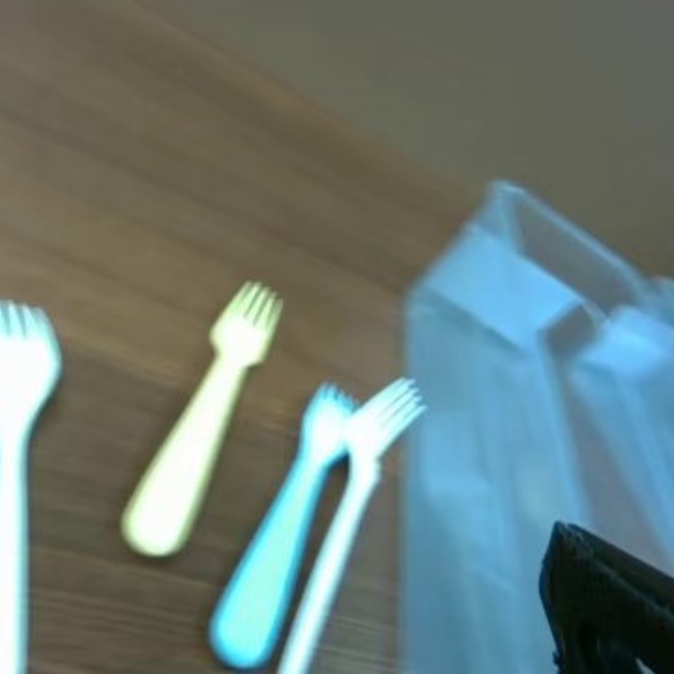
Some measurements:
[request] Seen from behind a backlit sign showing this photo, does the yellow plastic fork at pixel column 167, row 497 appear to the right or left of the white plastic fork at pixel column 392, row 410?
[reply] right
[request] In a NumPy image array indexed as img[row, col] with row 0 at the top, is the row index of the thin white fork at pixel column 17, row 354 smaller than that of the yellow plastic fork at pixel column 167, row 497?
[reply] yes
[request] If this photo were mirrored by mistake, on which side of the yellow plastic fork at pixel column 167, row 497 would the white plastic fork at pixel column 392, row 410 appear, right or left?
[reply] left
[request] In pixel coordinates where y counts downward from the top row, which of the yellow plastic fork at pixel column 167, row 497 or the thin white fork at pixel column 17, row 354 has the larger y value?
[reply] the yellow plastic fork
